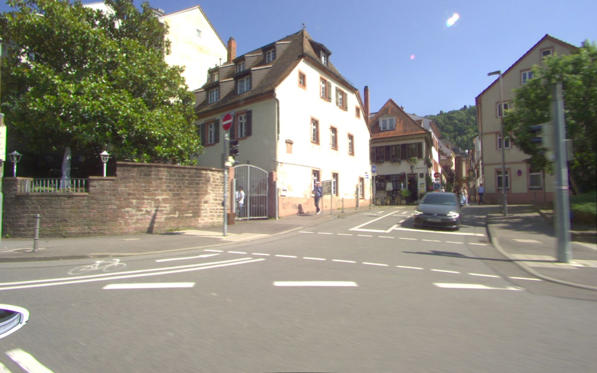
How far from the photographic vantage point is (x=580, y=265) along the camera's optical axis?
22.5ft

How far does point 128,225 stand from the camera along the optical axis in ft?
35.7

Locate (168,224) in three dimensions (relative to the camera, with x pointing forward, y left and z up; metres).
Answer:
(11.53, 4.93, -1.19)

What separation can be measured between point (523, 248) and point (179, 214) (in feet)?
37.8

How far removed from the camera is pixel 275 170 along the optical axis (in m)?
16.4

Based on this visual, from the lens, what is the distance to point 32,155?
14723 mm

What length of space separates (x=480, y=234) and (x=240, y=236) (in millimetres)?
8971

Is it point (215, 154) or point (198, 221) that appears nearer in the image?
point (198, 221)

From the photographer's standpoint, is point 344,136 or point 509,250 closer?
point 509,250

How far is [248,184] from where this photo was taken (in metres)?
15.1

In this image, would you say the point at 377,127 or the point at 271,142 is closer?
the point at 271,142

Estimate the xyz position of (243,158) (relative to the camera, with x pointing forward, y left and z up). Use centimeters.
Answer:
(1793, 327, 192)

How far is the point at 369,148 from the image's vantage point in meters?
26.4

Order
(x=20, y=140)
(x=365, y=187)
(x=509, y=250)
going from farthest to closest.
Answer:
(x=365, y=187) → (x=20, y=140) → (x=509, y=250)

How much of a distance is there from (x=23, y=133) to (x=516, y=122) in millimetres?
23059

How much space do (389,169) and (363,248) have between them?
80.8ft

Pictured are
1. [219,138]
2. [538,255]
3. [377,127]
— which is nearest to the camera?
[538,255]

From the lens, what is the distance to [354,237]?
403 inches

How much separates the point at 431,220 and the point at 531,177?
21388mm

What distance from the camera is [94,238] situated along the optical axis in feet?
32.5

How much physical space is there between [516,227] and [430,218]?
370cm

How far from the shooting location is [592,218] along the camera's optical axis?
10.4m

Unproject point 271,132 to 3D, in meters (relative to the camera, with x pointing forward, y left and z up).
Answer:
(16.65, 1.47, 3.12)
